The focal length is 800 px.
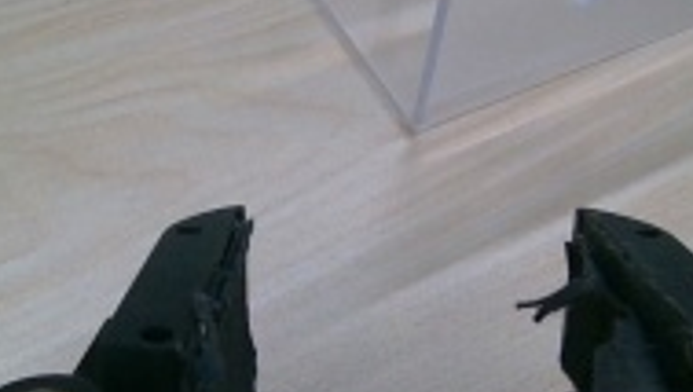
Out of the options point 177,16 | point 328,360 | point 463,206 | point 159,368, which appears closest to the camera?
point 159,368

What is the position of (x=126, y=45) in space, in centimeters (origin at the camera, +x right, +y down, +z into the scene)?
(-5.4, -3.7, 19.8)

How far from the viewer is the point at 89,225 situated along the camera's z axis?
169mm

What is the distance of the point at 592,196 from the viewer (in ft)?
0.60

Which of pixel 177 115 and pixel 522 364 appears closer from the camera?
pixel 522 364

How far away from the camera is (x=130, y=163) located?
0.18 meters

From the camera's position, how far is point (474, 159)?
187mm

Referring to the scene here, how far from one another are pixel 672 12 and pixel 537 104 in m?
0.04

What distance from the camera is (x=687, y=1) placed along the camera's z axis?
0.20 metres

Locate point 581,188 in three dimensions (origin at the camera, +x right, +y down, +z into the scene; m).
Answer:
(0.054, -0.002, 0.185)

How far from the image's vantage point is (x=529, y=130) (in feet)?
0.63

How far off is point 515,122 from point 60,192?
10.7 centimetres

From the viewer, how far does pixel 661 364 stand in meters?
0.08

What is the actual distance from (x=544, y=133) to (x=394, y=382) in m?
0.07

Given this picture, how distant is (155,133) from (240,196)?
0.086ft

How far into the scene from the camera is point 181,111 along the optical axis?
188mm

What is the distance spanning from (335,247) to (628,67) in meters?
0.10

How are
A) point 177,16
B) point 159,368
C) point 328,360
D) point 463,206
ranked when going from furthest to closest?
point 177,16
point 463,206
point 328,360
point 159,368

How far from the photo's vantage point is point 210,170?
18.0cm

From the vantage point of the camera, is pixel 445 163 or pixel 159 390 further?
pixel 445 163

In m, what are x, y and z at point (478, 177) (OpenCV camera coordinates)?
(0.030, -0.004, 0.184)

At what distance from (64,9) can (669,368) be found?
0.17 m
